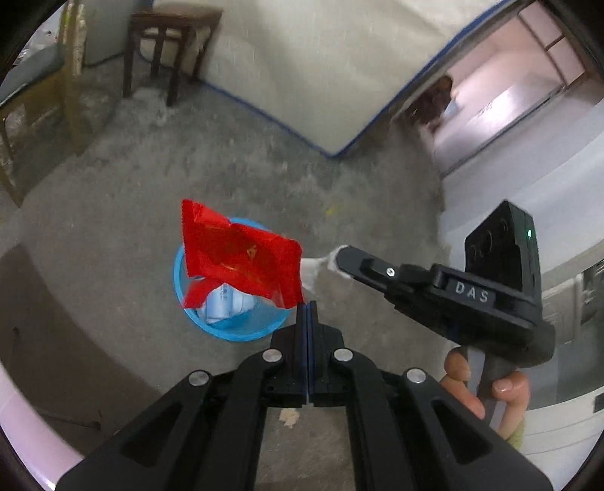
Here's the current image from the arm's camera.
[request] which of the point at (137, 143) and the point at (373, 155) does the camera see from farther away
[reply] point at (373, 155)
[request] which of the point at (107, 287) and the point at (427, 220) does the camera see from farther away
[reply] point at (427, 220)
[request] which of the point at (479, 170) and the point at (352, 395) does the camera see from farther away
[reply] point at (479, 170)
